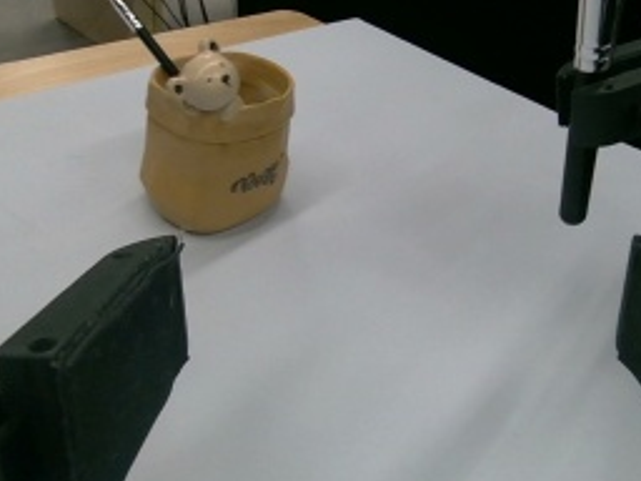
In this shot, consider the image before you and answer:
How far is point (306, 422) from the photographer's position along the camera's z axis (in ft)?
0.759

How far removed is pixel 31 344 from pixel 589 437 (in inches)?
9.84

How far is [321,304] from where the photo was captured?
0.284 meters

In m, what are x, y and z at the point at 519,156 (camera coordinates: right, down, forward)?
(0.164, -0.069, 0.437)

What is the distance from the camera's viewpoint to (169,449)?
8.44 inches

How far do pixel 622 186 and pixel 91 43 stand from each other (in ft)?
5.980

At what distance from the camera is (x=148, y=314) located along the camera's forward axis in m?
0.085

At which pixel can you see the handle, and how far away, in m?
(577,169), 0.205 m

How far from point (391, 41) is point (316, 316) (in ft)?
1.386

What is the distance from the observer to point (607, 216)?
386mm

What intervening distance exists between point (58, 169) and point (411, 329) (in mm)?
233

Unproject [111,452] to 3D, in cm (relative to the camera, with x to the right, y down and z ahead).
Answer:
(-2.8, 2.8, 7.4)

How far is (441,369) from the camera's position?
261 mm

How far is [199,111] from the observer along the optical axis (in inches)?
10.32

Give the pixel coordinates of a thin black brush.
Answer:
[128,13]

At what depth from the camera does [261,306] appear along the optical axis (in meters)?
0.276

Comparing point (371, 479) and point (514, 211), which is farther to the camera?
point (514, 211)

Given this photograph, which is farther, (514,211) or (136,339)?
(514,211)

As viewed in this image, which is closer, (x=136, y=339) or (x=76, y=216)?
(x=136, y=339)
